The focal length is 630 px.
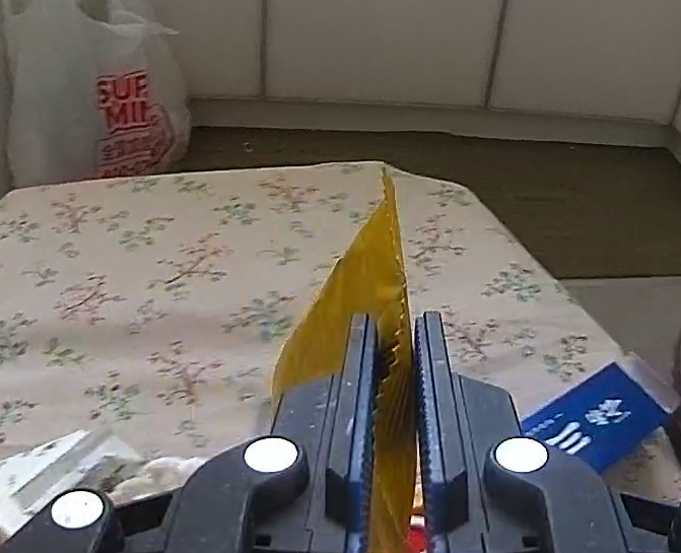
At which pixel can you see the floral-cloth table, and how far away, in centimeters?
(125, 262), 49.9 centimeters

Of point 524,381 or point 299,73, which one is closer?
point 524,381

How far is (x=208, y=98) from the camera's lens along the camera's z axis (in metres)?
1.08

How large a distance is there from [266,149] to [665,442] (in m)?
0.88

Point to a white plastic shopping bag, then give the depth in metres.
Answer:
[84, 79], 0.815 metres

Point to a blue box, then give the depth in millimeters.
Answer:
(597,419), 353 millimeters

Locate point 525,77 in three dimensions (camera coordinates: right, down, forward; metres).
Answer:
(0.334, -0.357, 1.060)

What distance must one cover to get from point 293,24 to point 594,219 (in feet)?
2.00

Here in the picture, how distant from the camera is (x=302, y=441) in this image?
86 millimetres

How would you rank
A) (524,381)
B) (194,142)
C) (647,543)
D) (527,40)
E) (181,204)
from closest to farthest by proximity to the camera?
(647,543) → (524,381) → (181,204) → (527,40) → (194,142)

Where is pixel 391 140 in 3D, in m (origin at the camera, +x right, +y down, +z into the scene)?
(0.094, -0.254, 1.151)

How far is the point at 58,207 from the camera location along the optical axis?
1.797ft

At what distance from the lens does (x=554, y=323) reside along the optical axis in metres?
0.47

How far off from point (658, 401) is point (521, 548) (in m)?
0.35

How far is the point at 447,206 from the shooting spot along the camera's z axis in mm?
581

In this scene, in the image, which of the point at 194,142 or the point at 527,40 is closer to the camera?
the point at 527,40

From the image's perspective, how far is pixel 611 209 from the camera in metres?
1.03

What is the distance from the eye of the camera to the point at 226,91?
42.07 inches

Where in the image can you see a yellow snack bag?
[360,282]

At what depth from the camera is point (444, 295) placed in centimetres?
49.3

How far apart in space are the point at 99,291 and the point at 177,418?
5.48 inches
